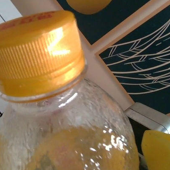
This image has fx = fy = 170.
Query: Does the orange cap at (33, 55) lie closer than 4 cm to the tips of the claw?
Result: No
